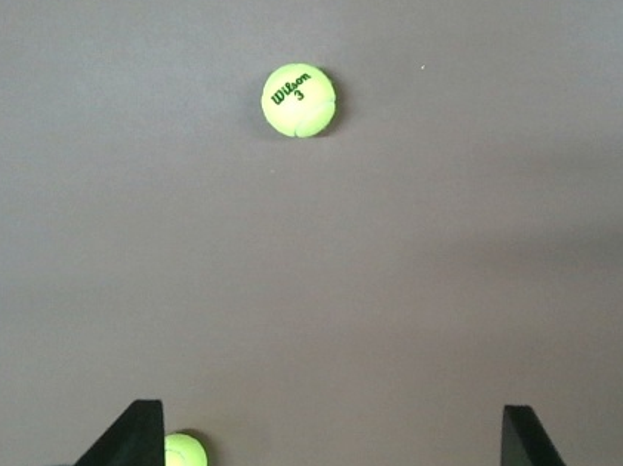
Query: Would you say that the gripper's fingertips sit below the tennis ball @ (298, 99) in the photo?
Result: yes
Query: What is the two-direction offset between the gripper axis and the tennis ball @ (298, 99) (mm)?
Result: 54 mm left / 139 mm up
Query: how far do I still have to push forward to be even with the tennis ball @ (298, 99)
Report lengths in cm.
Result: 36.0 cm
